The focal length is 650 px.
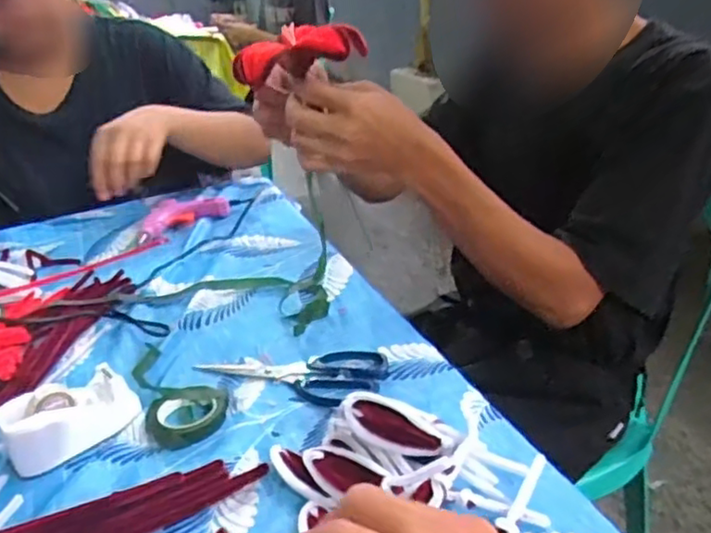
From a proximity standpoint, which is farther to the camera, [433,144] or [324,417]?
[433,144]

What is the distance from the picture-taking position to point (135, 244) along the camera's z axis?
87.9 cm

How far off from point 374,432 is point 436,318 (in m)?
0.55

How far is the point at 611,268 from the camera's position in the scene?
2.411ft

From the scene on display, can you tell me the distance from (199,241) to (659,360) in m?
0.65

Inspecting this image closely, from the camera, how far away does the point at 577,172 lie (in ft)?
2.43

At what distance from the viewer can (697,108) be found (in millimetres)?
684

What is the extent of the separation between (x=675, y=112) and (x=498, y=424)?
1.341 feet

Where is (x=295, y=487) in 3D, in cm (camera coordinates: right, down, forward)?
(-4.1, 15.4, 45.2)

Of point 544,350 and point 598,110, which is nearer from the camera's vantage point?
point 598,110

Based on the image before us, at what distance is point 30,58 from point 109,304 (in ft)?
1.71

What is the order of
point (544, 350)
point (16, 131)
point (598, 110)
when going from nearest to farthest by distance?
point (598, 110), point (544, 350), point (16, 131)

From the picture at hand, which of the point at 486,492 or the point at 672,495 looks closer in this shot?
the point at 486,492

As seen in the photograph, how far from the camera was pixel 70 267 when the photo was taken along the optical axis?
825mm

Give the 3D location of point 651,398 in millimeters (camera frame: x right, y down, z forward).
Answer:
(413, 184, 902)

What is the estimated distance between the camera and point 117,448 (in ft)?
1.68

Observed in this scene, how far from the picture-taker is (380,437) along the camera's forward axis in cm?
44.5

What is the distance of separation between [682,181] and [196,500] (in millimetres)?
600

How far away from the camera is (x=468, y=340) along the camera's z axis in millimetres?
911

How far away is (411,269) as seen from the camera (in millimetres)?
2435

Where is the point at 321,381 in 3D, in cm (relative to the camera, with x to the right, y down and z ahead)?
(-3.0, 10.2, 57.4)

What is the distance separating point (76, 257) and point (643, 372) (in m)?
0.79

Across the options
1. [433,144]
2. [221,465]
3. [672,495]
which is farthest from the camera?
[672,495]
